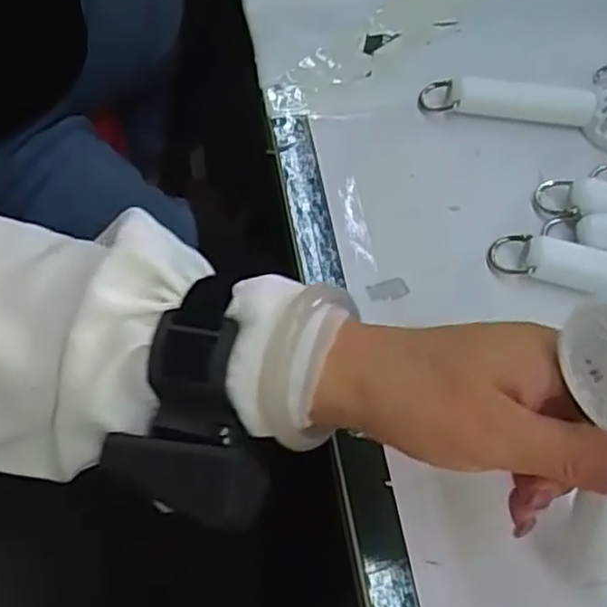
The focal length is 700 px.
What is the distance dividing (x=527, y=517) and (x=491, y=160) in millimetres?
250

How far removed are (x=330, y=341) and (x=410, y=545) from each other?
11.1 cm

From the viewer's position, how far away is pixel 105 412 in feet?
1.002

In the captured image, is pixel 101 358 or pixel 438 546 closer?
pixel 101 358

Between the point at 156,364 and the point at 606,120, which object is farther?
the point at 606,120

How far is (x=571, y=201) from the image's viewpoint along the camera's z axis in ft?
1.401

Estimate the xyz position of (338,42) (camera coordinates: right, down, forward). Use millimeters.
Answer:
(26, -192, 506)

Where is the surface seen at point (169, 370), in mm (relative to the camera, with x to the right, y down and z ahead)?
(-54, 27, 288)

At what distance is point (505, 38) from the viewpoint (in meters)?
0.503

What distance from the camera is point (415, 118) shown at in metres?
0.467

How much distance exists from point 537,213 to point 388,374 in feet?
0.714

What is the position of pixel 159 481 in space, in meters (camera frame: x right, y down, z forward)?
(-0.060, 0.074, 0.297)

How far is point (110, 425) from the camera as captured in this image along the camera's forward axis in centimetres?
31.2

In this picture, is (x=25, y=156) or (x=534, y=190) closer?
(x=534, y=190)

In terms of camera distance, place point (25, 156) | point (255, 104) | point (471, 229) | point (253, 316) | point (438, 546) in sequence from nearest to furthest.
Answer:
point (253, 316) → point (438, 546) → point (471, 229) → point (25, 156) → point (255, 104)

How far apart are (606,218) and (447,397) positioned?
212 mm

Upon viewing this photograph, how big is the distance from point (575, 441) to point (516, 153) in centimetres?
26.5

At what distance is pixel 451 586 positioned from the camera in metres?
0.319

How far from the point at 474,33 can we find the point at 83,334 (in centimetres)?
37.4

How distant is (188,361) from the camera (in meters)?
0.285

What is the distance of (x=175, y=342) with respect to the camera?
0.288 meters

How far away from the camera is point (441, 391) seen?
0.258 m

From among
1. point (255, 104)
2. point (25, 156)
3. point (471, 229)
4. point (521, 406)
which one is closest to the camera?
point (521, 406)
